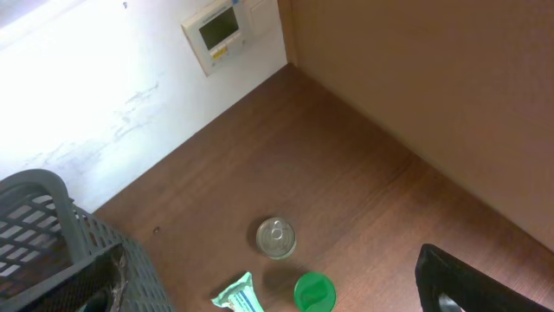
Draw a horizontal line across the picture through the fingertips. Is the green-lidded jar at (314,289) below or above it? below
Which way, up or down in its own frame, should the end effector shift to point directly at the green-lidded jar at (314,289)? down
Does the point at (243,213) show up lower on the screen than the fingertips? no
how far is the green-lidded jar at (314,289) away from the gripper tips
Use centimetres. 38.8
